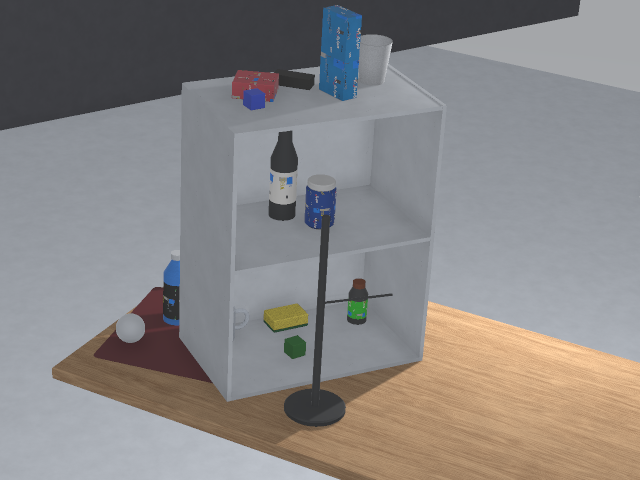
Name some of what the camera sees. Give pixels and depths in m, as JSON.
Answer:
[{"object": "sponge", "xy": [285, 318], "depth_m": 3.470}, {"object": "block", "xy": [254, 99], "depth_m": 3.045}]

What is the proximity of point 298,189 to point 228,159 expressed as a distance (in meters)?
0.450

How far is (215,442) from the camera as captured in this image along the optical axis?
183.84 inches

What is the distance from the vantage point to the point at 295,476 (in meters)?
4.531

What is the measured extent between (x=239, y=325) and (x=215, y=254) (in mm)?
348

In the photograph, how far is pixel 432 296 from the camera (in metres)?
5.588

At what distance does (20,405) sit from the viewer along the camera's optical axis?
479.8 centimetres

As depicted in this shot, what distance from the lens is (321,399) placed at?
3221mm

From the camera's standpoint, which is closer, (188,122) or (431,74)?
(188,122)

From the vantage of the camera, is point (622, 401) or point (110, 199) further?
point (110, 199)

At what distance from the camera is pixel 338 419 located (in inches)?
124.70

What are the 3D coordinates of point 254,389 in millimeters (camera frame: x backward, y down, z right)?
(-3251, 324, -142)

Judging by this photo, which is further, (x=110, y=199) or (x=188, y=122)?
(x=110, y=199)

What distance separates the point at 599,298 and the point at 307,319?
94.49 inches

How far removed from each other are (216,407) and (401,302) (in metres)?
0.523

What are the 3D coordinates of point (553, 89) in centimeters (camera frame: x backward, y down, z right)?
(-761.0, -76.5, 118.6)

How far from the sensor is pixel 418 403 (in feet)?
10.670

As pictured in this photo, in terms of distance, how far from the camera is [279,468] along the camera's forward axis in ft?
14.973
